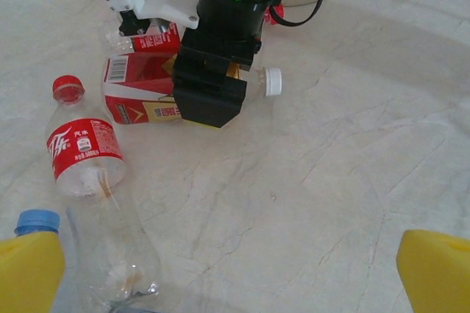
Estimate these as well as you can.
[request] Which sideways nudge to the blue cap near [31, 219] is the risky one with the bottle near [117, 257] nearby, left or right from the camera's view?
1: right
2: left
[reply] 1
[request] In a horizontally flipped copy of this image, which side of the bottle near [117, 257] would the blue cap near [31, 219] be on, left or right?
1: left
2: right
[reply] 2
